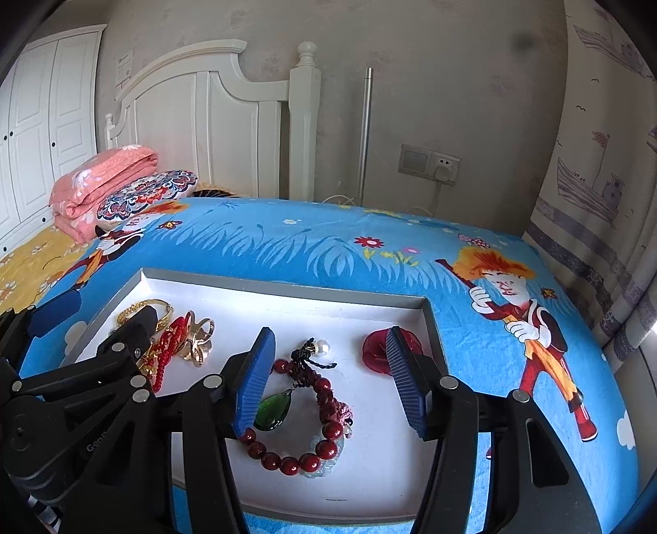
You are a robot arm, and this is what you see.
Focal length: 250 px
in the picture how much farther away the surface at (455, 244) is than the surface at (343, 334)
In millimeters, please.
161 millimeters
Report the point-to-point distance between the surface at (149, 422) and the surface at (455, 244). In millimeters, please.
417 millimeters
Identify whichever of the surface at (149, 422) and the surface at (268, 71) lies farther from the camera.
the surface at (268, 71)
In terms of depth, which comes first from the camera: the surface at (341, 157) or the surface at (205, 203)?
the surface at (205, 203)
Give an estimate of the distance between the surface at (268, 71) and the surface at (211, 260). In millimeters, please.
747 millimeters
